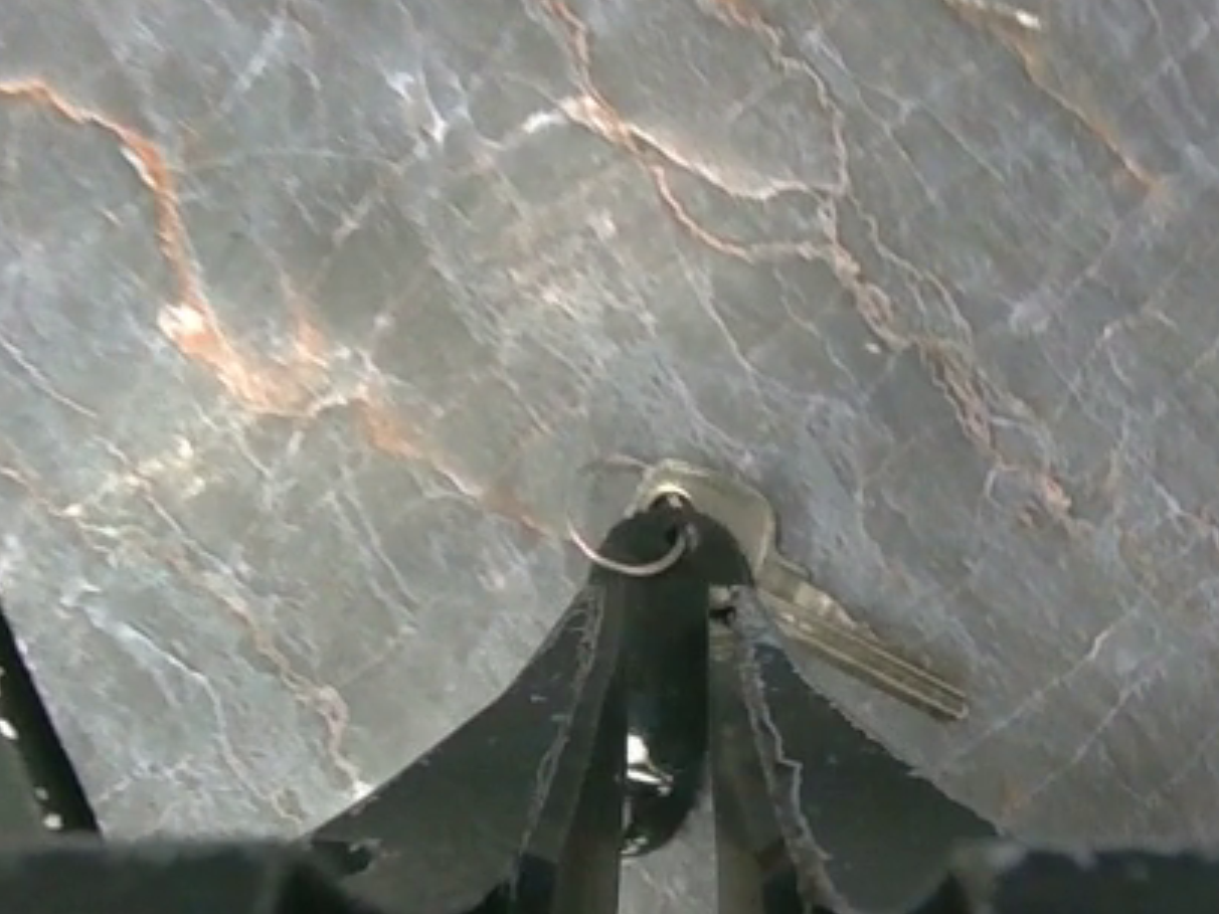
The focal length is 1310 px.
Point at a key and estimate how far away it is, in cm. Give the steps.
Location: (752, 520)
Edge pixels: (655, 465), (958, 720)
Size in pixels = √((958 - 655)² + (720 - 465)²) = 396 px
Physical size ≈ 5.4 cm
Distance from the camera = focal length · physical size / size in pixels = 1310 · 5.4 / 396 = 17.9 cm
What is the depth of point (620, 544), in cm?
18.1
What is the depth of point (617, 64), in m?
0.185
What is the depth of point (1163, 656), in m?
0.174
